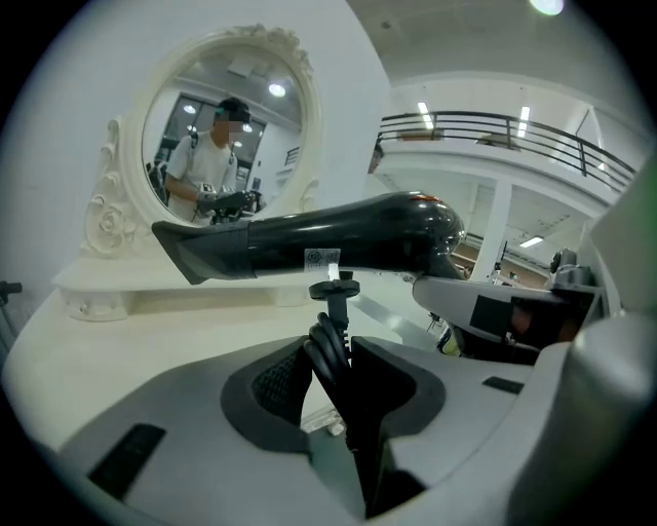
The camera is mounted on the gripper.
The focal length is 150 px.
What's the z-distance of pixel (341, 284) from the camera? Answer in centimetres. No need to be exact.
11 centimetres
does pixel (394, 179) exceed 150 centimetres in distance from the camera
yes
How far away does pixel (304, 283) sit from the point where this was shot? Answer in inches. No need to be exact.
18 inches
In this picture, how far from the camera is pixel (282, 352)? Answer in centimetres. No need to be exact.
8 centimetres
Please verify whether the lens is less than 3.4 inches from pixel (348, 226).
no
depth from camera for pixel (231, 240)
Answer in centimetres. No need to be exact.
11 centimetres
